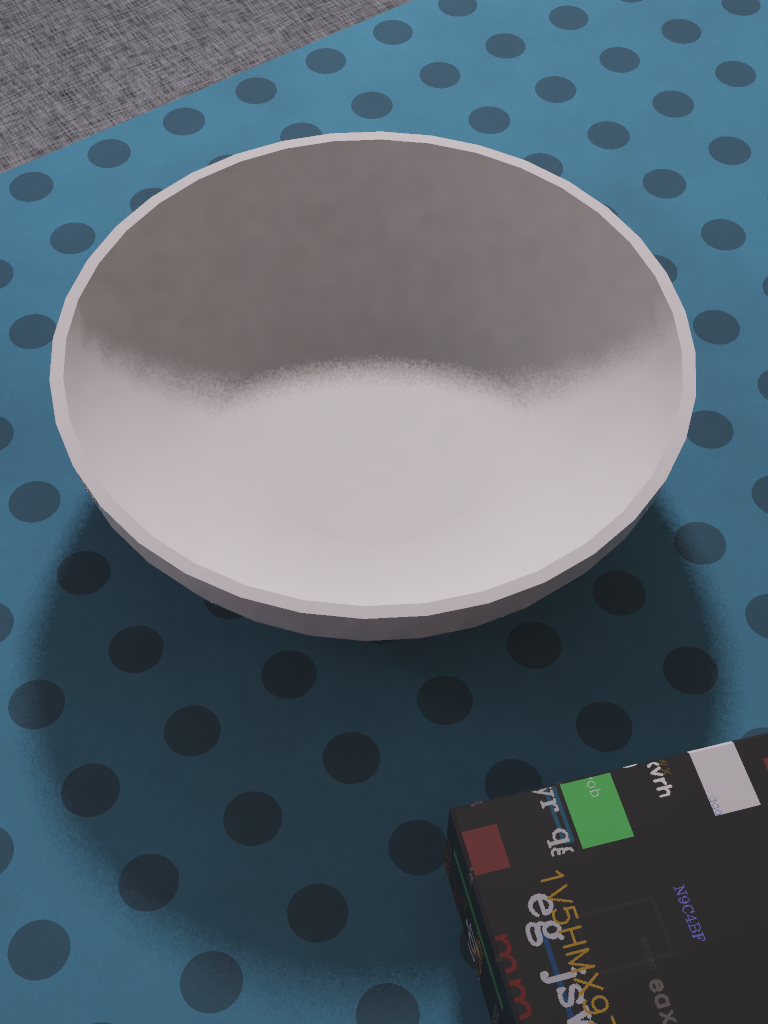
Need depth of the bowl near (373, 383) from the camera.
(a) 38.8cm
(b) 23.2cm
-> (a) 38.8cm
I want the one farther from the camera, point (438, 347) or point (275, 941).
(a) point (275, 941)
(b) point (438, 347)
-> (b) point (438, 347)
Which one is less deep in the scene, point (753, 904) or point (143, 568)?
(a) point (753, 904)
(b) point (143, 568)
-> (a) point (753, 904)
Distance from camera: which is greater, point (544, 881) or point (669, 249)?
(a) point (669, 249)
(b) point (544, 881)
-> (a) point (669, 249)
I want to know how far point (234, 601) is from the camera.
(a) 127.7cm
(b) 62.8cm
(c) 30.9cm
-> (c) 30.9cm
